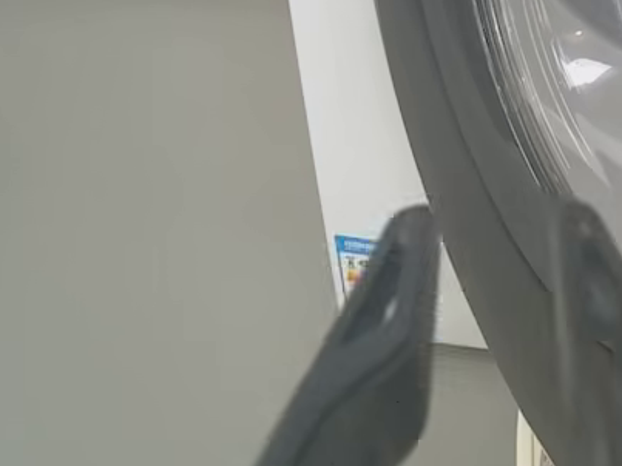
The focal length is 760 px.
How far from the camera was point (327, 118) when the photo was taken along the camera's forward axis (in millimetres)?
520

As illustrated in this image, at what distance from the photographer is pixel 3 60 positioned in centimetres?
109.7

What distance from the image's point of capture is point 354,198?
1.839 feet

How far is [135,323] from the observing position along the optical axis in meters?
0.74

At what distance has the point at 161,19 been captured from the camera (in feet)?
3.79

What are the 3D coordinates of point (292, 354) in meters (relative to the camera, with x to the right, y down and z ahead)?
(-0.011, 0.099, 0.689)

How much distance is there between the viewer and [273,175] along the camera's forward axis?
2.845 ft

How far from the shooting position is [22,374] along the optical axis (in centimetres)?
71.9

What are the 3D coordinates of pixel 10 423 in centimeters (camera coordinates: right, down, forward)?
(-21.9, 13.9, 68.7)

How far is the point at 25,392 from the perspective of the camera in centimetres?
70.7

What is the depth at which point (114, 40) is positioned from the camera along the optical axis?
1115mm

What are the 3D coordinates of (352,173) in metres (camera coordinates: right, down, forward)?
(0.028, -0.040, 0.545)
